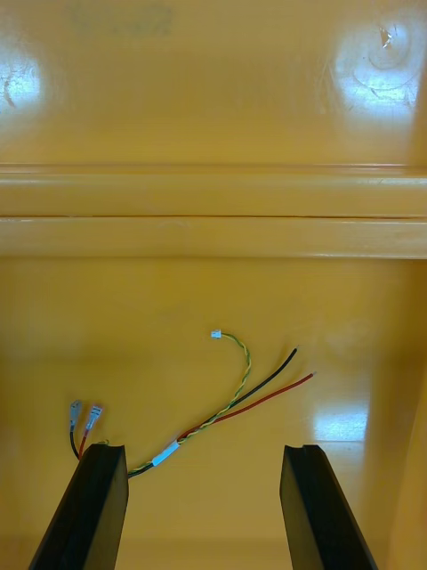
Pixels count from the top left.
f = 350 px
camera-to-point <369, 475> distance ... 10 inches
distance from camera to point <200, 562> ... 11 inches
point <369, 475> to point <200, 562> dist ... 6 inches
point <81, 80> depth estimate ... 7 inches
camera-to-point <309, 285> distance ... 8 inches
